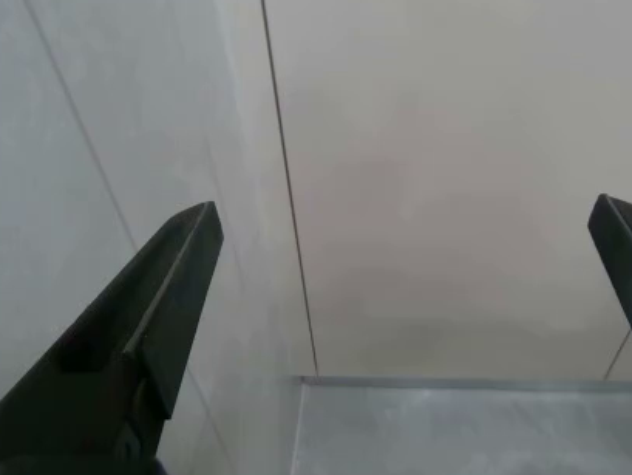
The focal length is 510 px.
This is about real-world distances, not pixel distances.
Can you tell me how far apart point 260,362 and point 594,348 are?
42.5 cm

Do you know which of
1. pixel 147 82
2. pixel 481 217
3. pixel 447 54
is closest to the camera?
pixel 147 82

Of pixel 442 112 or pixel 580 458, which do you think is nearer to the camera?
pixel 442 112

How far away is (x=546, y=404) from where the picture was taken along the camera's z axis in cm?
75.4

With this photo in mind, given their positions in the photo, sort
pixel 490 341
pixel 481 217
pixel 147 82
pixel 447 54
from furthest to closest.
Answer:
pixel 490 341, pixel 481 217, pixel 447 54, pixel 147 82

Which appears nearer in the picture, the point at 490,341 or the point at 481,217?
the point at 481,217

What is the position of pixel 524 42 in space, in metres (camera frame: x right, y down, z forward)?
(0.149, -0.139, 0.344)

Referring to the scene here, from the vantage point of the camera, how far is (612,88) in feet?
1.200

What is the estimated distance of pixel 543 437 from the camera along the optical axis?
28.17 inches

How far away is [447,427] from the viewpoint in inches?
29.35

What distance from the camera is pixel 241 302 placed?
438 millimetres

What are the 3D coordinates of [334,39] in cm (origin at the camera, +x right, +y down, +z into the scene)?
(1.4, -13.9, 35.4)

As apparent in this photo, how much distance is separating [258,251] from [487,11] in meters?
0.282

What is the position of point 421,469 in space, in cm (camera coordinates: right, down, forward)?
(15.1, 33.2, 70.5)

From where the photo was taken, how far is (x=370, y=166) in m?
0.430

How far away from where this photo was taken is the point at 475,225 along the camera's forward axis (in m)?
0.474

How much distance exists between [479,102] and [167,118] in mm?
238

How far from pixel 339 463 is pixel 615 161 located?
551 millimetres

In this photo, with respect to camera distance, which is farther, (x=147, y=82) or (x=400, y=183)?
(x=400, y=183)

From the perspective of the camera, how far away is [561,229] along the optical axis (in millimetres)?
475

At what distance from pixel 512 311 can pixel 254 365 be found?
0.301 meters

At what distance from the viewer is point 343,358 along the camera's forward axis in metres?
0.655

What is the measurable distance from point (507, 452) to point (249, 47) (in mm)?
654
